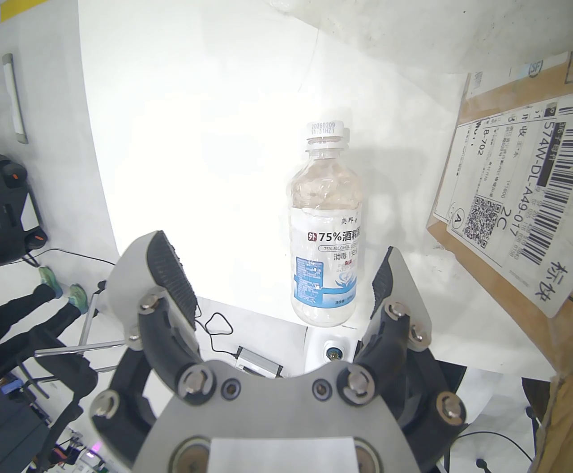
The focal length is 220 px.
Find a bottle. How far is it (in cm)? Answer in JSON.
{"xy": [325, 219], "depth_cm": 16.4}
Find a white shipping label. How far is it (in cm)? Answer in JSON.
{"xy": [510, 211], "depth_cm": 10.0}
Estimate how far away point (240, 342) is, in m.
1.195
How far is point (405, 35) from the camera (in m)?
0.153
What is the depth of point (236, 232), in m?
0.262
